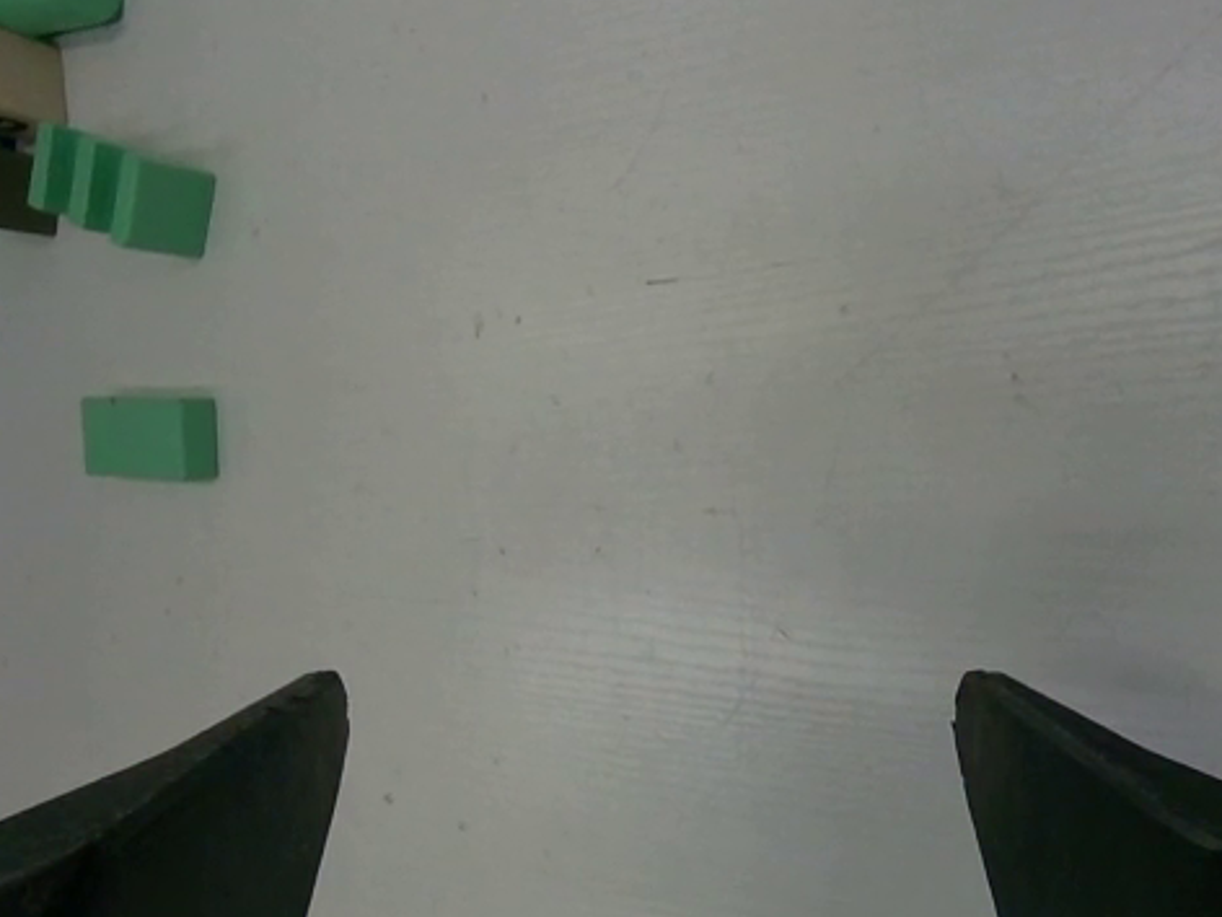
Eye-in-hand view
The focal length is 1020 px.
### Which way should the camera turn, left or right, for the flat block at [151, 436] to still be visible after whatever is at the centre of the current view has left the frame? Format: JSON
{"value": "left"}

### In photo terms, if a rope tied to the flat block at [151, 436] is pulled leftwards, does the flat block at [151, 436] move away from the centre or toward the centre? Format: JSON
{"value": "away from the centre"}

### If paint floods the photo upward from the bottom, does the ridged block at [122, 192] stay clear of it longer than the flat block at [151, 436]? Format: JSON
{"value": "yes"}

